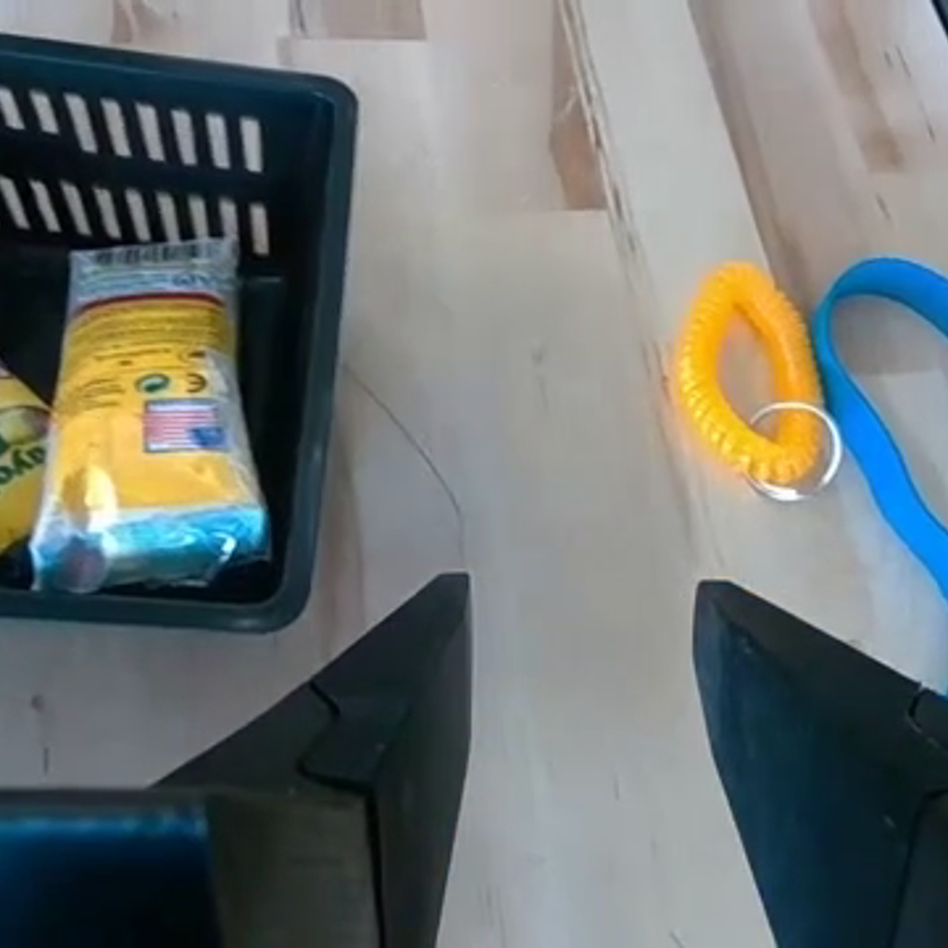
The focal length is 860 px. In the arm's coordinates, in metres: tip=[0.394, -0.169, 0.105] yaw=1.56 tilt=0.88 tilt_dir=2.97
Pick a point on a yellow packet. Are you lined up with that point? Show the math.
Yellow packet: pixel (151, 517)
Where the gripper would land, going straight down: (479, 759)
Offset right in the picture ≈ -0.061 m
Offset up in the picture ≈ 0.022 m
Picture right, in the arm's axes = (cos(yaw), sin(yaw)) = (cos(1.56), sin(1.56)) = (0.011, 1.000)
Picture up, in the arm's axes = (-sin(yaw), cos(yaw)) = (-1.000, 0.011)
Move = offset right * picture right + offset up * picture up = -0.061 * (0.011, 1.000) + 0.022 * (-1.000, 0.011) = (-0.023, -0.061) m
Goal = tip + move = (0.394, -0.169) + (-0.023, -0.061) = (0.371, -0.230) m
Length of the move = sqrt((-0.023)^2 + (-0.061)^2) = 0.065 m
Lined up (within 0.02 m)? 0.065 >= 0.02, so no
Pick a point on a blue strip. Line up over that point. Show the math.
Blue strip: pixel (901, 280)
Where the gripper would land, going straight down: (479, 759)
Offset right in the picture ≈ 0.114 m
Offset up in the picture ≈ 0.129 m
Picture right, in the arm's axes = (cos(yaw), sin(yaw)) = (cos(1.56), sin(1.56)) = (0.011, 1.000)
Picture up, in the arm's axes = (-sin(yaw), cos(yaw)) = (-1.000, 0.011)
Move = offset right * picture right + offset up * picture up = 0.114 * (0.011, 1.000) + 0.129 * (-1.000, 0.011) = (-0.128, 0.115) m
Goal = tip + move = (0.394, -0.169) + (-0.128, 0.115) = (0.266, -0.054) m
Length of the move = sqrt((-0.128)^2 + 0.115^2) = 0.172 m
Already lined up (within 0.02 m)? 0.172 >= 0.02, so no
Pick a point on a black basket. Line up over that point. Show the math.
Black basket: pixel (93, 146)
Where the gripper would land, going straight down: (479, 759)
Offset right in the picture ≈ -0.092 m
Offset up in the picture ≈ 0.112 m
Picture right, in the arm's axes = (cos(yaw), sin(yaw)) = (cos(1.56), sin(1.56)) = (0.011, 1.000)
Picture up, in the arm's axes = (-sin(yaw), cos(yaw)) = (-1.000, 0.011)
Move = offset right * picture right + offset up * picture up = -0.092 * (0.011, 1.000) + 0.112 * (-1.000, 0.011) = (-0.113, -0.091) m
Goal = tip + move = (0.394, -0.169) + (-0.113, -0.091) = (0.281, -0.260) m
Length of the move = sqrt((-0.113)^2 + (-0.091)^2) = 0.145 m
Already lined up (within 0.02 m)? 0.145 >= 0.02, so no
